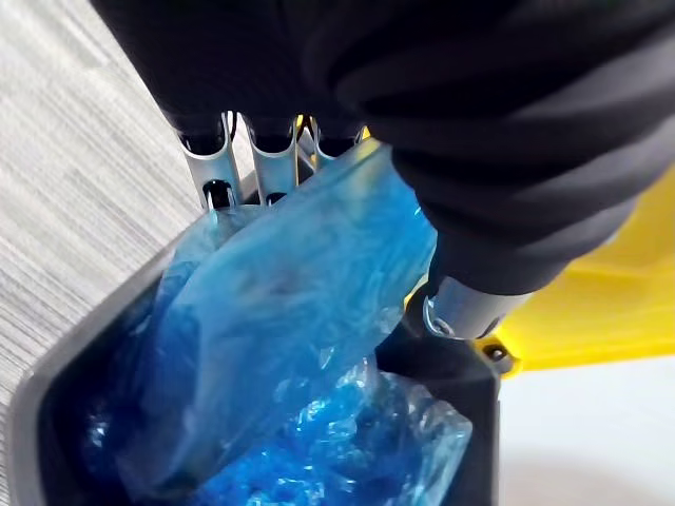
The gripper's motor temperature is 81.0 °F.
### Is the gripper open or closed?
The gripper is closed around something it is holding.

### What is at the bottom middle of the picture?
Crinkled blue plastic

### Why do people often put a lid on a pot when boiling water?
The lid keeps heat in, so the water boils faster.

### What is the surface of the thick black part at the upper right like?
Ridged, with curved folds

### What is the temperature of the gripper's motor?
81.0 °F

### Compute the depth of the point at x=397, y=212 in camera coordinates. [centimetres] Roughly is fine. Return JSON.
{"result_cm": 10}

